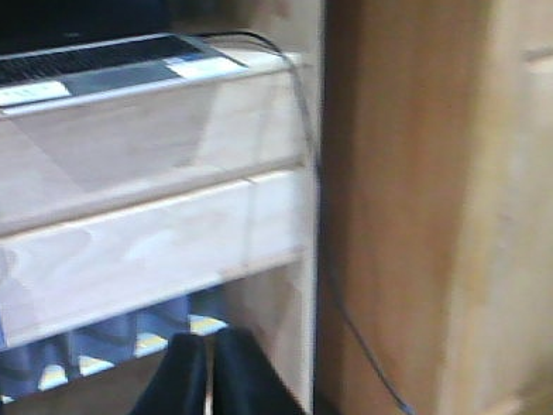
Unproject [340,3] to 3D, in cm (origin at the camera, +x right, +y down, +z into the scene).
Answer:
(9.8, -31.4, 109.3)

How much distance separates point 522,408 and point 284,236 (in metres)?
0.579

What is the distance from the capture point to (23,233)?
2.759 feet

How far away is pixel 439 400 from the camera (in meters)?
1.157

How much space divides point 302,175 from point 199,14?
1.328 feet

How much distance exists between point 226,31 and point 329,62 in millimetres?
183

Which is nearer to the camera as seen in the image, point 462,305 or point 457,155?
point 457,155

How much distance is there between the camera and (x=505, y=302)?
44.83 inches

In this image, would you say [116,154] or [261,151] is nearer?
[116,154]

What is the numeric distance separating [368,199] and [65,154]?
52.8 cm

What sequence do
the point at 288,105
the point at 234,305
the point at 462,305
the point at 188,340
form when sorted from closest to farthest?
1. the point at 188,340
2. the point at 288,105
3. the point at 462,305
4. the point at 234,305

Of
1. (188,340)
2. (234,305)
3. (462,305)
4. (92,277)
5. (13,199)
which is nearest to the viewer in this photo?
(188,340)

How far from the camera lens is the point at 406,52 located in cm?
100.5

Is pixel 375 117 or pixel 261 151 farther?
pixel 375 117

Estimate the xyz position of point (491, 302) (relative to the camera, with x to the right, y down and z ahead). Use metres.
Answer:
(0.327, 0.146, 1.115)

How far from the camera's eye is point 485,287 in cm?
109.2

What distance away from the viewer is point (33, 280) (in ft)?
2.843

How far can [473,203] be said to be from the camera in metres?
0.998

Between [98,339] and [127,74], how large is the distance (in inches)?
31.25

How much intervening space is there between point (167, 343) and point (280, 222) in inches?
24.64

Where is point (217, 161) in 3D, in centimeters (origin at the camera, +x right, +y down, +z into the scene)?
(-8.0, -6.3, 95.3)

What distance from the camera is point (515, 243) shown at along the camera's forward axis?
1086 millimetres

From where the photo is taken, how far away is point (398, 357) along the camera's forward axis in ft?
3.980
